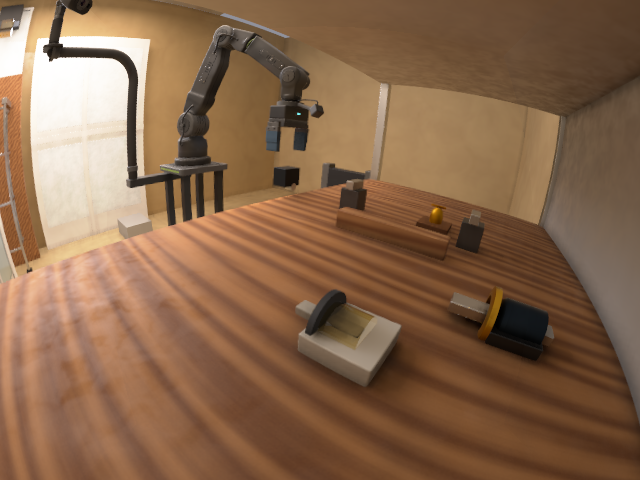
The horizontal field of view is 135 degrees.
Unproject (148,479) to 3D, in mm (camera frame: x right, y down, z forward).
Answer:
(-105, 147, 96)

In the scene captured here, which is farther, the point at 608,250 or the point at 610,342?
the point at 608,250

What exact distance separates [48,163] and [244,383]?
9.919ft

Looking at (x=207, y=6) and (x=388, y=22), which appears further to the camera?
(x=388, y=22)

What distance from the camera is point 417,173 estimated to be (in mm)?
3248

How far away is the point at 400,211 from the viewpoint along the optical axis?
0.70 m

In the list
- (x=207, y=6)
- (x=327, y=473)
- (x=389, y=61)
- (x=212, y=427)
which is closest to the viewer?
(x=327, y=473)

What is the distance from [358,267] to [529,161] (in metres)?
2.48

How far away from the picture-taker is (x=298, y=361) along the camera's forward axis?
8.55 inches

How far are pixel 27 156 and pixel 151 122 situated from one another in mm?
1525

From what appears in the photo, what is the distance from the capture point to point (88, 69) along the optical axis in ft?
5.20

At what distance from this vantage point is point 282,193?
4369mm

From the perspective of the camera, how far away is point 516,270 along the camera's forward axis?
421 millimetres

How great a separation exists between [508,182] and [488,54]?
2.87 metres

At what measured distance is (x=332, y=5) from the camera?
35.8 cm

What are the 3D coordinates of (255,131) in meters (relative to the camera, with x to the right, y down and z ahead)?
(-1.013, -1.704, 3.958)

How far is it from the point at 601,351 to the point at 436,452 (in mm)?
306

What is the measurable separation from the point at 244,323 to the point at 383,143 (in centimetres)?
104.1

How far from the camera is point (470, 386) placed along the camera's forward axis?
19.1 centimetres

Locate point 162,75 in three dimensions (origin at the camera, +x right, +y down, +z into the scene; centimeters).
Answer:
(-185.7, -193.9, 241.8)

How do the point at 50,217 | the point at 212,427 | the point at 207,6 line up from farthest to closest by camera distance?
the point at 50,217, the point at 207,6, the point at 212,427

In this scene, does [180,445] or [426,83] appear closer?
[180,445]

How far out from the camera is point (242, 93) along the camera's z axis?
3.49 metres
